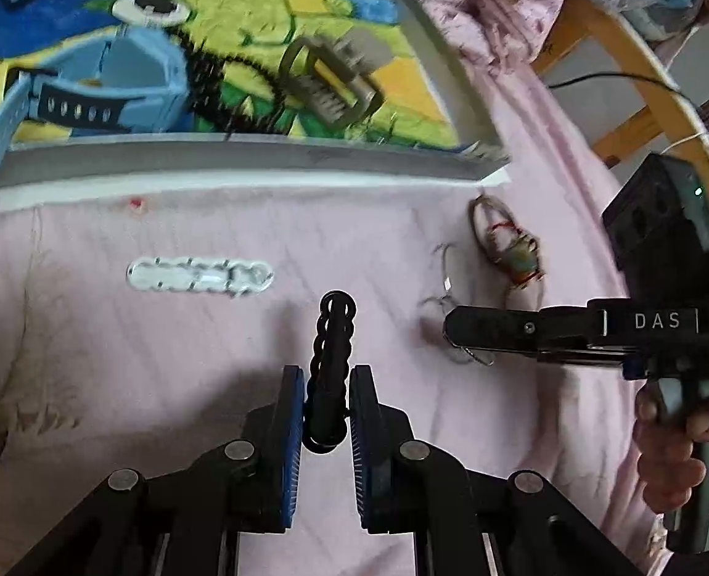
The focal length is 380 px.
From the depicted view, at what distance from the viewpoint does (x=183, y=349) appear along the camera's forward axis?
12.4 cm

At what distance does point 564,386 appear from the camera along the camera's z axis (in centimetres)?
24.0

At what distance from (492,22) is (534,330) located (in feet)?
1.317

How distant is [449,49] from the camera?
28.2 centimetres

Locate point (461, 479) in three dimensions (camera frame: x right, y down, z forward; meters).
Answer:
(0.022, 0.037, 0.066)

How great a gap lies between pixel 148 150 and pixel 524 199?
297 mm

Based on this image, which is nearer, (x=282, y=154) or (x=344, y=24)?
(x=282, y=154)

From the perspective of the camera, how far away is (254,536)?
0.361 feet

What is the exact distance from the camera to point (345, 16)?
0.881 feet

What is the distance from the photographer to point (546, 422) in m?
0.217

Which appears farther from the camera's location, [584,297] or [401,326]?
[584,297]

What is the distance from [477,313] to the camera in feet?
0.527

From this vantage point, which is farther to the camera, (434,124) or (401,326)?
(434,124)

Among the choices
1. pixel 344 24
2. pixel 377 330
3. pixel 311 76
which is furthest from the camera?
pixel 344 24

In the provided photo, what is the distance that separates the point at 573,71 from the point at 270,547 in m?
0.656

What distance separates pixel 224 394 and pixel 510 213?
0.836 ft

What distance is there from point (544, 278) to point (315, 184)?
0.199 m

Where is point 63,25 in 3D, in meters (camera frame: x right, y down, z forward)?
(-0.165, -0.154, 0.129)

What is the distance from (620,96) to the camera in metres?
0.408

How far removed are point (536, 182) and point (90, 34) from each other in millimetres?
381

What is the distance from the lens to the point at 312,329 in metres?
0.157

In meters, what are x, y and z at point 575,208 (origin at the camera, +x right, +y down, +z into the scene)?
(0.243, -0.085, 0.356)

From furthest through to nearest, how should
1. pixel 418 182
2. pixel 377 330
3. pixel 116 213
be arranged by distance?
pixel 418 182, pixel 377 330, pixel 116 213
